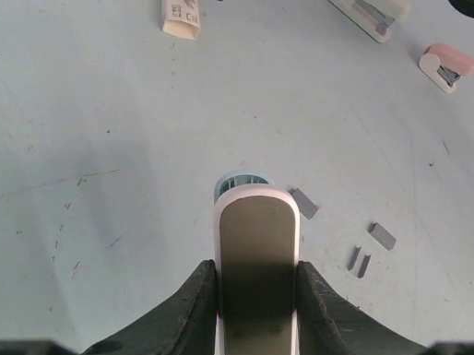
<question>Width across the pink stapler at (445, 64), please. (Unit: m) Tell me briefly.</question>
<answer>It measures about 0.057 m.</answer>
